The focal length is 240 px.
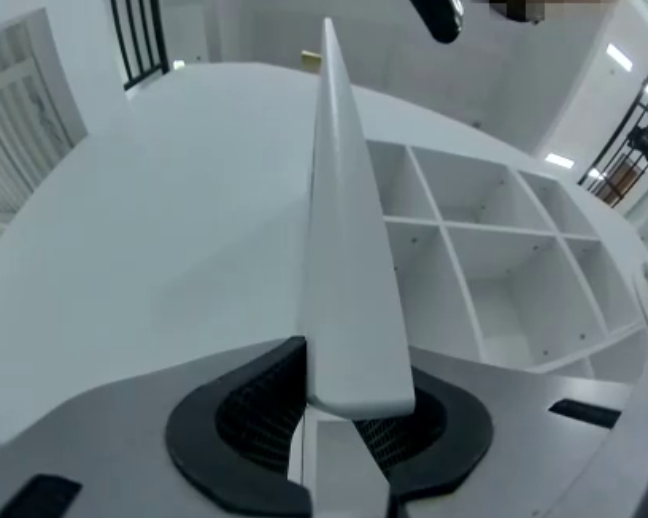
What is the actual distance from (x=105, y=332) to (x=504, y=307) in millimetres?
1113

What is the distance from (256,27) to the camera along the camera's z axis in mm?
2684

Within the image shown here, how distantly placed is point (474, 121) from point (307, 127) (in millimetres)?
4230

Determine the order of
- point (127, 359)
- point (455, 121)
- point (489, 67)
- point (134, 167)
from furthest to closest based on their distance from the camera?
point (489, 67), point (455, 121), point (134, 167), point (127, 359)

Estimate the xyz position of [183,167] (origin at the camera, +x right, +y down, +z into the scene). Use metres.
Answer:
(-0.554, -0.345, 0.810)

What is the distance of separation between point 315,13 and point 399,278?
416.7 cm

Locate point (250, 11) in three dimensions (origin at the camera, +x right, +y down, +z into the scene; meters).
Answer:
(-1.159, -3.791, 2.454)

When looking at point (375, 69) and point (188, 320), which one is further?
point (375, 69)

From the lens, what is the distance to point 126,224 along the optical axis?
2.106 feet

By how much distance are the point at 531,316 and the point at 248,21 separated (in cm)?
469.8

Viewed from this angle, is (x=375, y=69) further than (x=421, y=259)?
Yes

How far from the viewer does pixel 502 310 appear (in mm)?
645

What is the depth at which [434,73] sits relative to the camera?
3.026 meters

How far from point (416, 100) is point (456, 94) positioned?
71.6 centimetres

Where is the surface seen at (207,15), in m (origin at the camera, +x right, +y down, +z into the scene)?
(-1.496, -3.021, 1.898)

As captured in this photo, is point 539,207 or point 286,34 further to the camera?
point 286,34

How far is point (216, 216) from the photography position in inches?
27.64

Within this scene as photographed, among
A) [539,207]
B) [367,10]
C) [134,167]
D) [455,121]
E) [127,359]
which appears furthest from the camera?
[367,10]

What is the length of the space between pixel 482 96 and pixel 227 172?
462.0cm

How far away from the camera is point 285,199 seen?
0.777 m

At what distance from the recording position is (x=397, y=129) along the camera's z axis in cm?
119.5

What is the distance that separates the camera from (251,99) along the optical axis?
1.213 metres

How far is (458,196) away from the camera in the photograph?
78.8 centimetres
